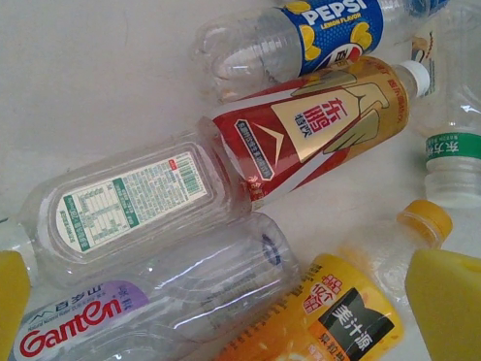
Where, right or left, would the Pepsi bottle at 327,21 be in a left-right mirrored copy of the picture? left
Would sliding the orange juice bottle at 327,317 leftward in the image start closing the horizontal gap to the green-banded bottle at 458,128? no
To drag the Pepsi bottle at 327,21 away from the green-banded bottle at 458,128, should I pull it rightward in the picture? no
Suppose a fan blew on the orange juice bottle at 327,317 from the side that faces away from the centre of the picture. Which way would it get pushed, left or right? left
